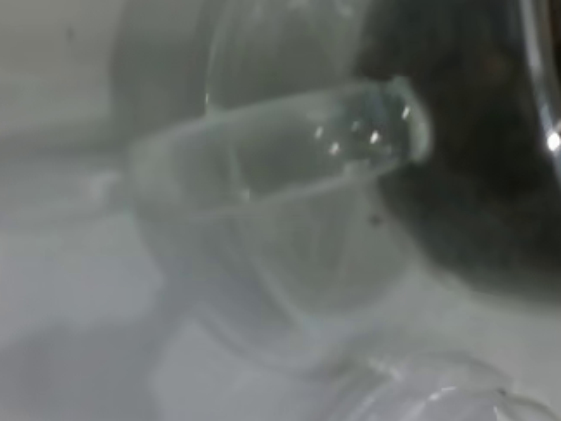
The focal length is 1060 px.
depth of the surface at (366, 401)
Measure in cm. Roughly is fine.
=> about 22 cm
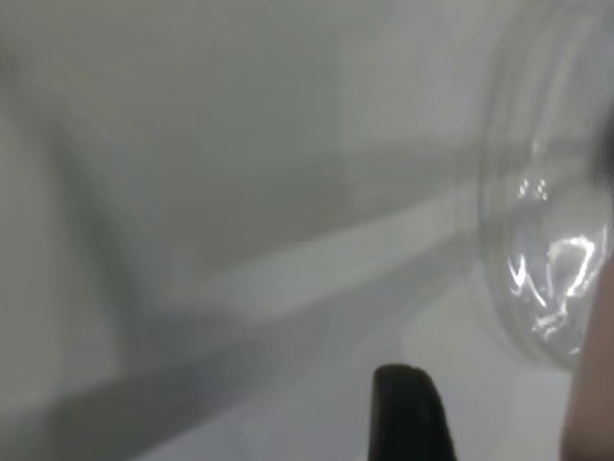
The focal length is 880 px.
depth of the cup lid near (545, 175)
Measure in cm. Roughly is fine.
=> about 20 cm
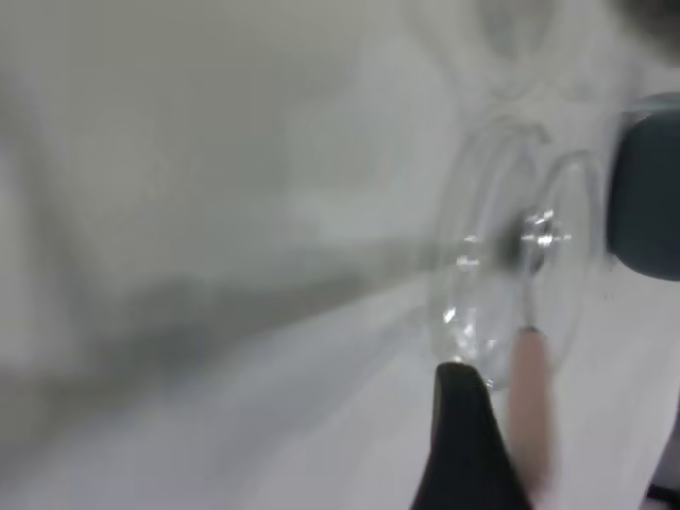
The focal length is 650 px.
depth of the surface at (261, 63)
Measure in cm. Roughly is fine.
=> about 11 cm
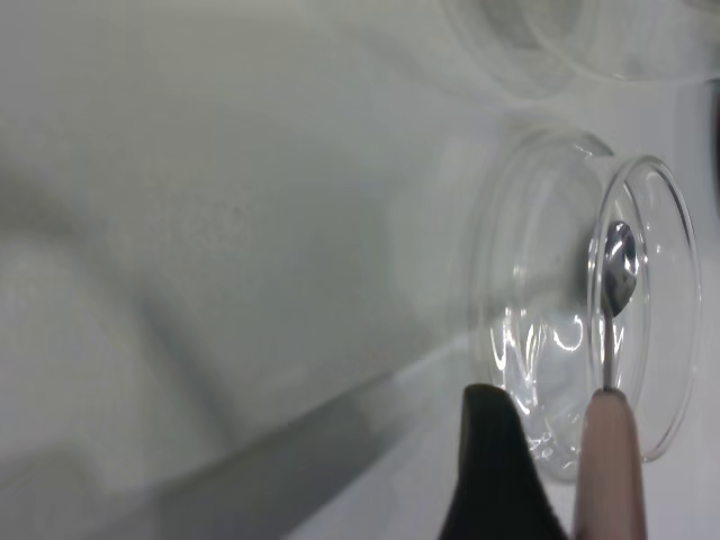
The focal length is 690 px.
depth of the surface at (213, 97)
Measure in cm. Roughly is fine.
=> about 10 cm
